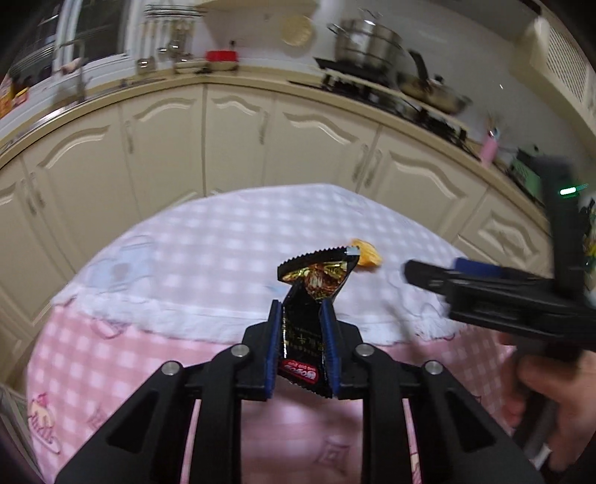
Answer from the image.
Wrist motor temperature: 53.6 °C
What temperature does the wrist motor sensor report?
The wrist motor sensor reports 53.6 °C.
Can you tell how far the checked tablecloth located at (209, 238) is from the camera?
About 0.210 metres.
What distance separates the crumpled black snack wrapper located at (311, 293) from the spot located at (367, 253)?
About 0.115 metres.
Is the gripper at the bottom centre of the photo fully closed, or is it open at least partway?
It is open at least partway, with a gap between its jaws.
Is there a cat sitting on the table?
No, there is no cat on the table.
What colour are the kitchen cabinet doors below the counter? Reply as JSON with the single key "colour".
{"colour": "cream"}
